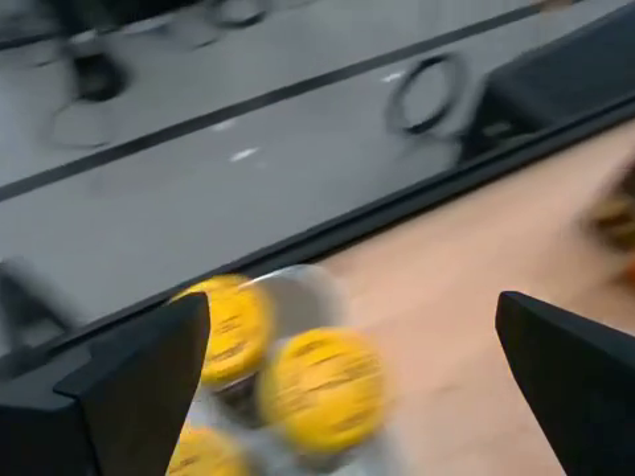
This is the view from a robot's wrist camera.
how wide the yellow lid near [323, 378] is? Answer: That'd be about 4.9cm.
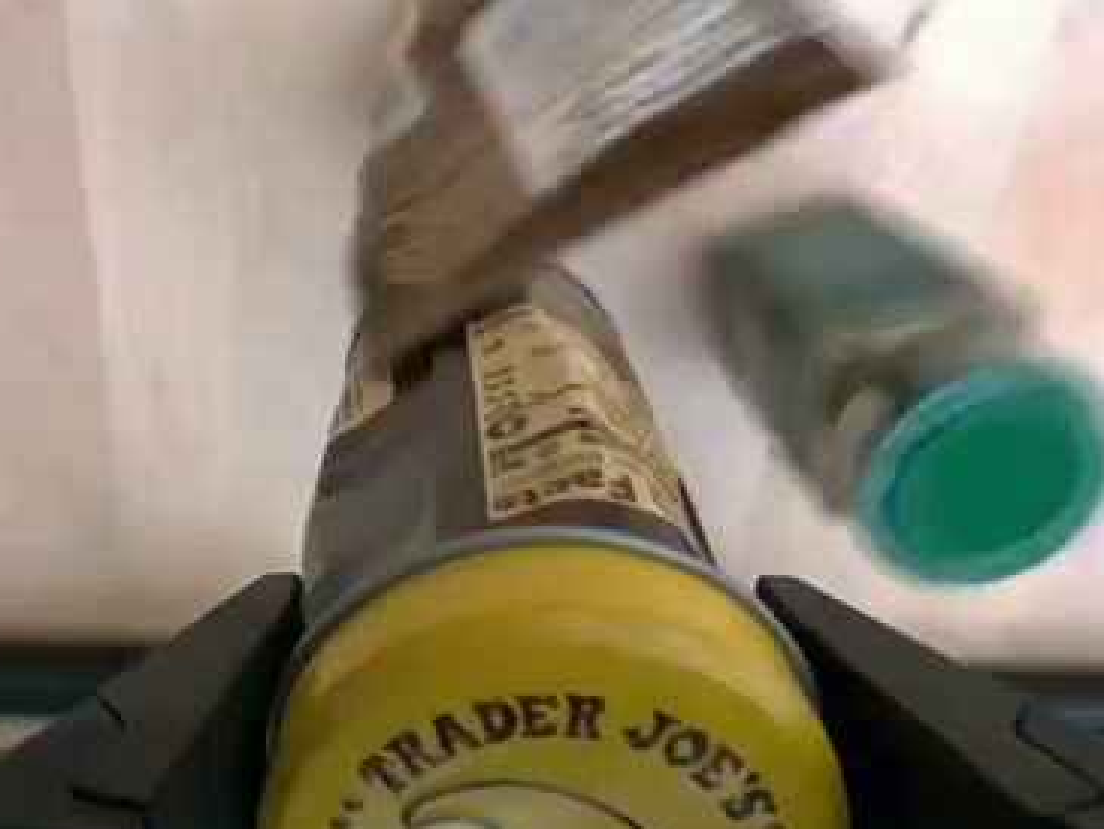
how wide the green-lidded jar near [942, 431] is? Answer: That'd be about 4.8cm.
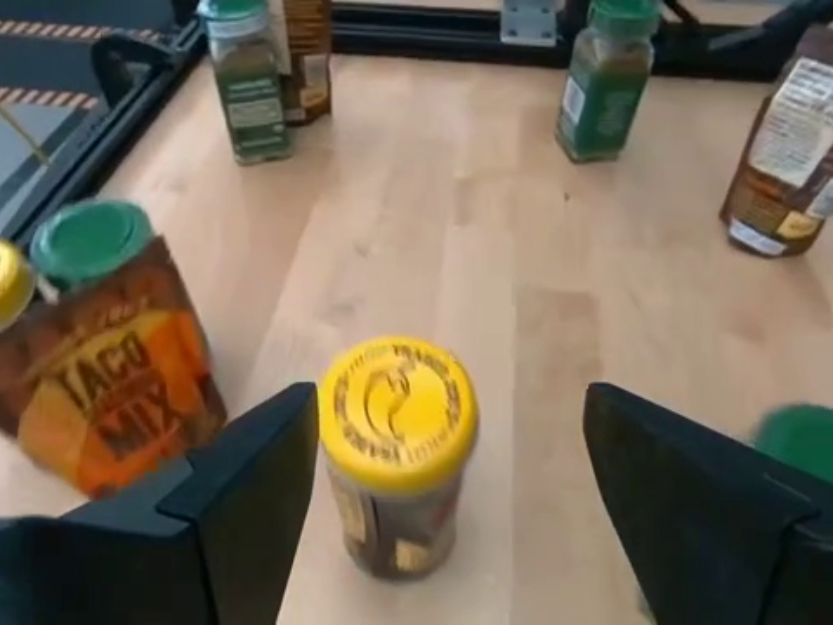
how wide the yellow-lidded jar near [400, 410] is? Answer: That'd be about 4.1cm.
